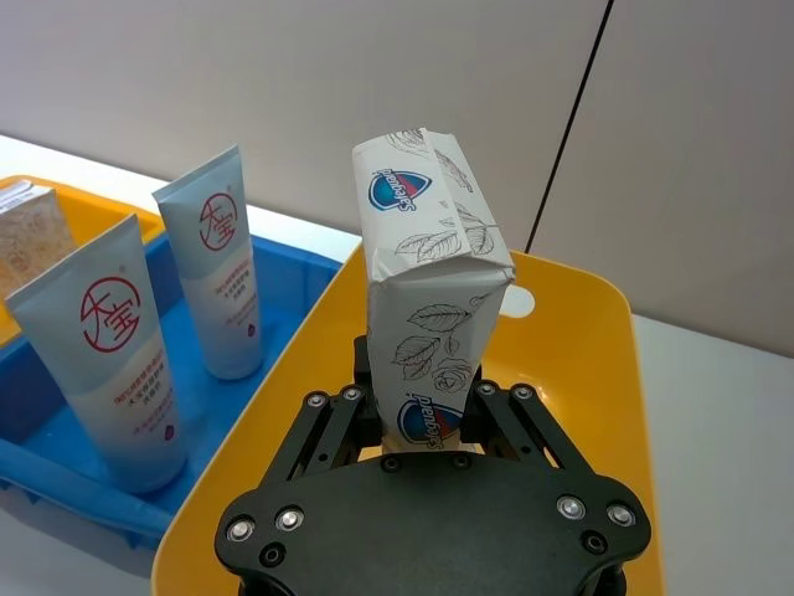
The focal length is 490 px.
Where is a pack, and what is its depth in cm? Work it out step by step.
Position in the image: (428, 298)
Edge pixels: (369, 295), (509, 283)
Apparent size = √((509 − 369)² + (295 − 283)²) = 141 px
True size ≈ 3.2 cm
Distance = focal length × true size ÷ apparent size = 490 × 3.2 ÷ 141 = 11.1 cm
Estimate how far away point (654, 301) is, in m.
0.541
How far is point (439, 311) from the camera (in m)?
0.117
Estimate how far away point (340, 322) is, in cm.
33.3
